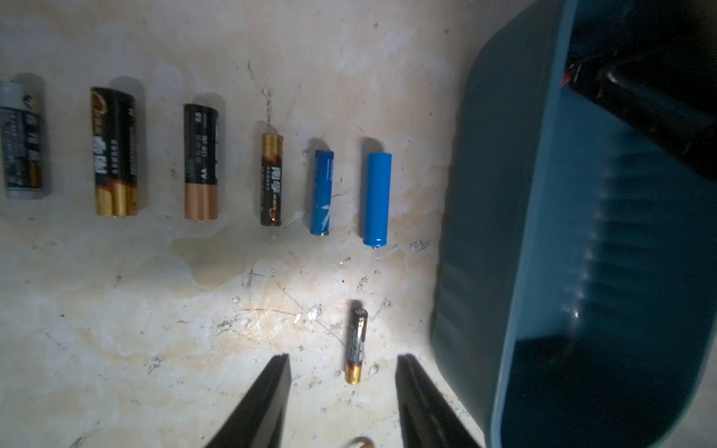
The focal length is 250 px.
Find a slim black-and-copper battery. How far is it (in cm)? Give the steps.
Pixel: (359, 316)
Endpoints: (352, 384), (359, 308)
Size in pixels = √((359 - 352)² + (384 - 308)²) = 76 px
Physical size ≈ 4.6 cm
Distance = focal length · physical size / size in pixels = 250 · 4.6 / 76 = 15.1 cm
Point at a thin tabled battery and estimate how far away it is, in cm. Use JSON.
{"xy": [200, 115], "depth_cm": 10.9}
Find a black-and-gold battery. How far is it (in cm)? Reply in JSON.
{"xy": [113, 103], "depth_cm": 10.1}
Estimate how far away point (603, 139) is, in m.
0.186
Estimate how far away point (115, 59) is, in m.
0.109
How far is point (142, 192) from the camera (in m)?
0.118
